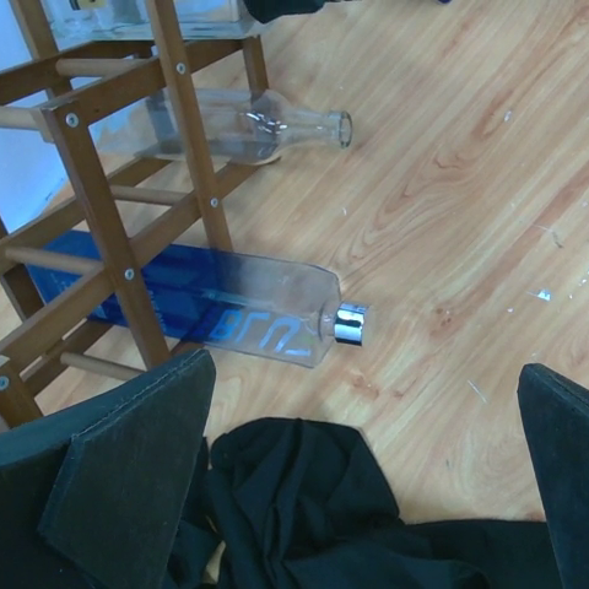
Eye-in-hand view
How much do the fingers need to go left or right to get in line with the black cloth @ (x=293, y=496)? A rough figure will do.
left: 5 cm

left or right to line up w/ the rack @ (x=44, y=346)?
left

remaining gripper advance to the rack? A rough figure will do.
9 cm

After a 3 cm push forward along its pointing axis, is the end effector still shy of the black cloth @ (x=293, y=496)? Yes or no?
yes

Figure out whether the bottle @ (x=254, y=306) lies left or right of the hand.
left

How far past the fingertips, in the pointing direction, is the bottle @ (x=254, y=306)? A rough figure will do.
17 cm

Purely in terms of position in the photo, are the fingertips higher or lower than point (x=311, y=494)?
higher

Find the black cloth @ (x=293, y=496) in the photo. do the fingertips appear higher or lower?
higher

